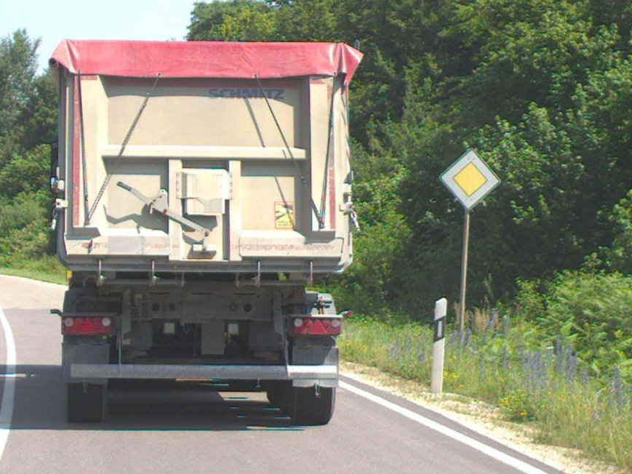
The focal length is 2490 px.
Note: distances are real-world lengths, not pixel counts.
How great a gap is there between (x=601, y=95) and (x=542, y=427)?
28106 millimetres

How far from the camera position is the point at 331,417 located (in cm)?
2172

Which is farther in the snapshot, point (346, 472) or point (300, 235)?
point (300, 235)

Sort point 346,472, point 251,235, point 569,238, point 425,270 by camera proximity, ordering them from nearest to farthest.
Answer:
point 346,472
point 251,235
point 569,238
point 425,270

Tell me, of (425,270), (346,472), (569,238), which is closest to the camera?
(346,472)

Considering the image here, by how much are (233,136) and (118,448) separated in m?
2.98

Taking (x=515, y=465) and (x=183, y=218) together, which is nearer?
(x=515, y=465)

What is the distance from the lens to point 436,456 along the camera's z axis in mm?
19652

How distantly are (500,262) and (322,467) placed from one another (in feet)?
112

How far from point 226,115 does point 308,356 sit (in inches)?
85.3

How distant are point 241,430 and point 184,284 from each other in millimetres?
2003

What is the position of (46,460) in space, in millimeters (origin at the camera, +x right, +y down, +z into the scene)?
(-2024, 1671, 18650)

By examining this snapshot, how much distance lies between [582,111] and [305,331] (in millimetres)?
33140

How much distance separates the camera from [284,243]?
67.9 feet

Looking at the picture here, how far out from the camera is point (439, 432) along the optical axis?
22.3 m

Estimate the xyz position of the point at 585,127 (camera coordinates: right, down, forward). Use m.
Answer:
(5.57, -2.25, 51.81)

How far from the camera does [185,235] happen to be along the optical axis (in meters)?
20.7

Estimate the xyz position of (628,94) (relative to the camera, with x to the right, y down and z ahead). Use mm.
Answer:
(6301, -2857, 50594)

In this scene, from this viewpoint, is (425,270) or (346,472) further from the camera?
(425,270)

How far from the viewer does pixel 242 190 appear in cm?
2087

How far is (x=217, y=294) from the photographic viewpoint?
2146cm

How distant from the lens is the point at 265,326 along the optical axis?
22.3 m

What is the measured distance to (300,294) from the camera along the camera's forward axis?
21437mm
